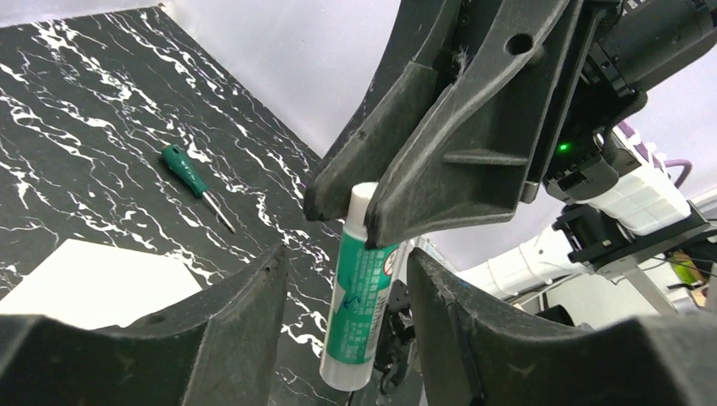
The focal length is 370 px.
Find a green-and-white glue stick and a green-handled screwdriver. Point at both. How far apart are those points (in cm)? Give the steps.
Green-and-white glue stick: pixel (359, 296), depth ≈ 11.7 cm
Green-handled screwdriver: pixel (189, 173), depth ≈ 53.9 cm
Gap in the image plane ≈ 25.4 cm
Depth gap = 53.9 - 11.7 = 42.2 cm
Total distance = √(gap in the image plane² + depth gap²) = √(25.4² + 42.2²) = 49.3 cm
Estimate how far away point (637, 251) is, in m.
0.408
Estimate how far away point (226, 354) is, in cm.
7.6
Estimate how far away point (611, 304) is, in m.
2.555
